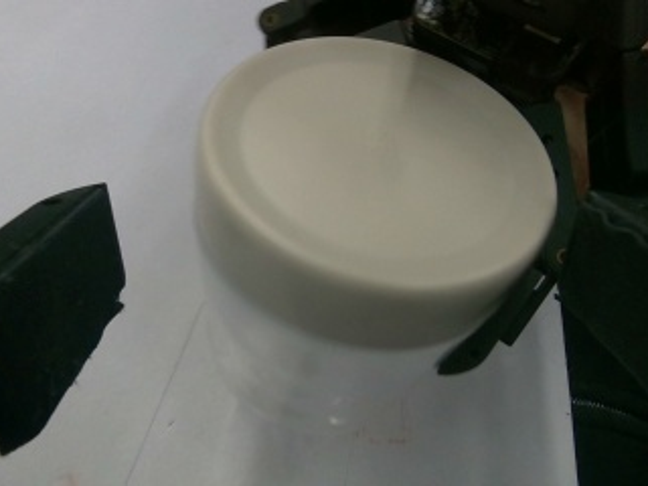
cream lid in frame	yes
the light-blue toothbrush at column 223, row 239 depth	can't see any light-blue toothbrush
